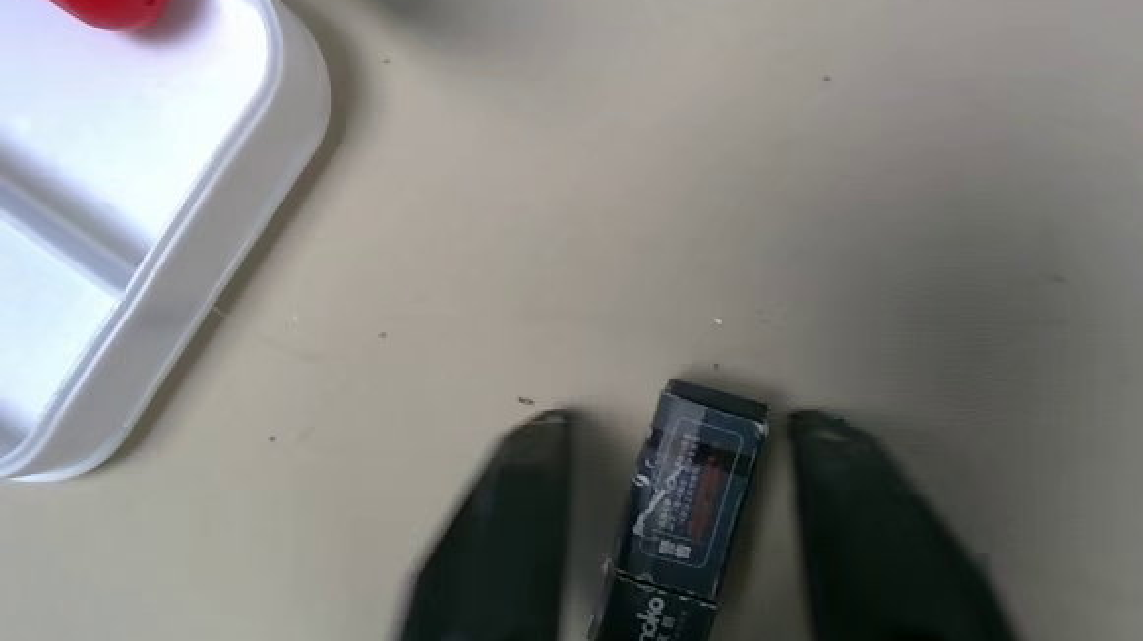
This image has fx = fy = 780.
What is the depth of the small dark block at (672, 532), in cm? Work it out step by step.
True size ~ 1.5 cm
Opposite edges: (625, 520), (728, 548)
Size in the image = sqrt((728 - 625)**2 + (548 - 520)**2) = 107 px
Distance from the camera = focal length * true size / size in the image = 780 * 1.5 / 107 = 10.9 cm
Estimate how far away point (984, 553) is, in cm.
11.8
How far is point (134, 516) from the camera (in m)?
0.121
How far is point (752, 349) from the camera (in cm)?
12.0
